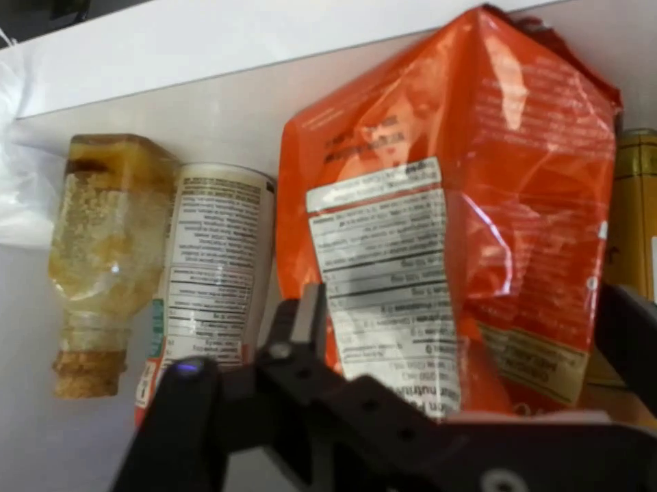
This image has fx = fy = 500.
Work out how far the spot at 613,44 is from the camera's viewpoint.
14.2 centimeters from the camera.
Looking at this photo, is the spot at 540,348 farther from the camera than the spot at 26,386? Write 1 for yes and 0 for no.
0
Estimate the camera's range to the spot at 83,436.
35.6 centimeters from the camera.
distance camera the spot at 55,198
Roughly 26.7 centimeters from the viewpoint.
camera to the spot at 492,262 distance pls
Somewhere near 15.1 centimeters.
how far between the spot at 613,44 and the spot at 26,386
Estimated: 36.1 centimeters.
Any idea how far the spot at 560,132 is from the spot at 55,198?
Estimated: 24.1 centimeters.
